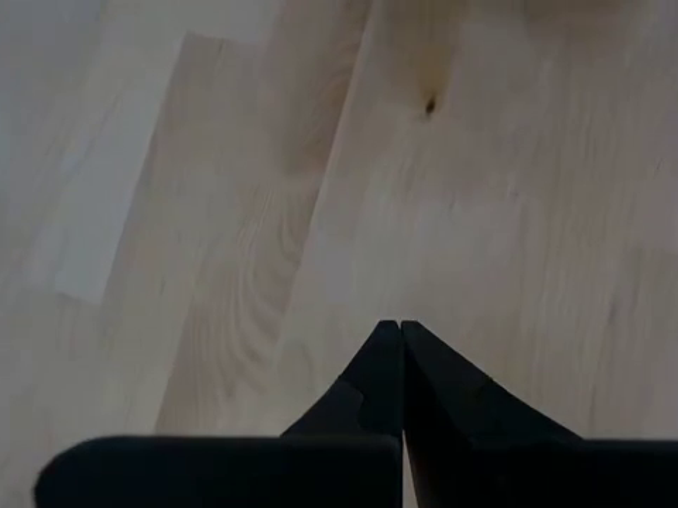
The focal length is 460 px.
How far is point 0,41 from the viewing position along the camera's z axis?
0.238 meters

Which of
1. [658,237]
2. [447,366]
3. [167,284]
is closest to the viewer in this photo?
[447,366]

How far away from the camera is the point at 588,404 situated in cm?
17.4

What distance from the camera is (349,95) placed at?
8.08 inches

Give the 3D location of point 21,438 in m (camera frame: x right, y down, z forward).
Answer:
(-0.141, 0.082, 0.207)

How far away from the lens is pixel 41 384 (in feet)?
0.684

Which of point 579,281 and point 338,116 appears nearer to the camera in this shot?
point 579,281

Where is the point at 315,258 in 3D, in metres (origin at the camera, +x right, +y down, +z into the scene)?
(-0.010, 0.002, 0.197)

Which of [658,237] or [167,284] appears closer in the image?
[658,237]

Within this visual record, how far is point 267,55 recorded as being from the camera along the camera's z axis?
214mm

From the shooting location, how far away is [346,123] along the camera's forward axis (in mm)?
203

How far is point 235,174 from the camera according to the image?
0.683ft

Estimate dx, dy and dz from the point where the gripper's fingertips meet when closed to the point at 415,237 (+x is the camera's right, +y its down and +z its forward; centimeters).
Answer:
(1.8, -2.6, 8.3)

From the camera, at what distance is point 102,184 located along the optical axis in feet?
0.714

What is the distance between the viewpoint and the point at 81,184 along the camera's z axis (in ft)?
0.721

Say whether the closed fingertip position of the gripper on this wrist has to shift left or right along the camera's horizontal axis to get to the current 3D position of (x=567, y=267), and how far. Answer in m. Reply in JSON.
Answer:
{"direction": "right", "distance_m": 0.078}

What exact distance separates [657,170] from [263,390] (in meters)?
0.185

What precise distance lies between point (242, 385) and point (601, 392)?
0.143 metres

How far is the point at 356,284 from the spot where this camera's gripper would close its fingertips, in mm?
85

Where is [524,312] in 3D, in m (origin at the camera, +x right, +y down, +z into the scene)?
(0.074, 0.023, 0.182)

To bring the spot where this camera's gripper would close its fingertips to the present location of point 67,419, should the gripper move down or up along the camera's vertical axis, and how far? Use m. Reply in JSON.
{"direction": "down", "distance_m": 0.054}

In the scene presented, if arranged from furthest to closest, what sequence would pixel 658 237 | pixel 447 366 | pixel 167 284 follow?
pixel 167 284
pixel 658 237
pixel 447 366

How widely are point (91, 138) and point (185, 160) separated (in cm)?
5.0

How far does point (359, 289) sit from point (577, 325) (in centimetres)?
8.7

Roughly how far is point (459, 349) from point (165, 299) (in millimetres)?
128

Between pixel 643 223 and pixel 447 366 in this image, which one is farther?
pixel 643 223

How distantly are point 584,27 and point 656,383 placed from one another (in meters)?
0.149
